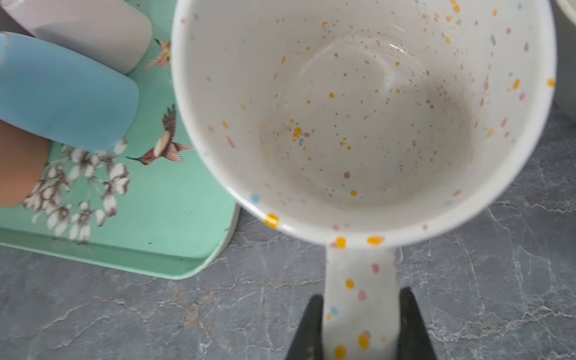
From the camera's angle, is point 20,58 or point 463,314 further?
point 20,58

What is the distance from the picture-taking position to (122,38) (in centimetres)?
38.8

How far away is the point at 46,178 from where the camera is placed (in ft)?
1.447

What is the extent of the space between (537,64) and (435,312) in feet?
0.550

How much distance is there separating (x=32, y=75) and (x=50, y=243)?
0.159m

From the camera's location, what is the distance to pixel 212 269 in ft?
0.959

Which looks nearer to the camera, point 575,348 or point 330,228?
point 330,228

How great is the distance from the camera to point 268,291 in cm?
26.1

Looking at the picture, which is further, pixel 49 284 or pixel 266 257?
pixel 49 284

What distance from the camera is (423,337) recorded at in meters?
0.083

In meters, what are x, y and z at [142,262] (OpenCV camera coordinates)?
(-0.112, 0.058, 0.318)

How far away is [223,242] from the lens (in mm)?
269

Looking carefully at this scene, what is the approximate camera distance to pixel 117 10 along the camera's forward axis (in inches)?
14.96

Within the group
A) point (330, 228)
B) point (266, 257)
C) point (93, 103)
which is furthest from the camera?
point (93, 103)

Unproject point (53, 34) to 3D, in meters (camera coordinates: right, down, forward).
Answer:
(-0.218, -0.133, 0.359)

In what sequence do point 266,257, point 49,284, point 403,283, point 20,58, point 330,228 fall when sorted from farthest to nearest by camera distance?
1. point 49,284
2. point 20,58
3. point 266,257
4. point 403,283
5. point 330,228

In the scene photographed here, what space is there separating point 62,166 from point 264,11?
0.400 metres

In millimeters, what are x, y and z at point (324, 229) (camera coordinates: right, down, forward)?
(8, 9, 72)

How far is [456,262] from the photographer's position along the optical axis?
7.65 inches

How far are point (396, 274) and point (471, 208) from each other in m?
0.026

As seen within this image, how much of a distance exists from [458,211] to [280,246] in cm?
20.4

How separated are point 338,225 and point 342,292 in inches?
0.62

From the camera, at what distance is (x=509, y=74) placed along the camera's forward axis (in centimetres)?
7.4
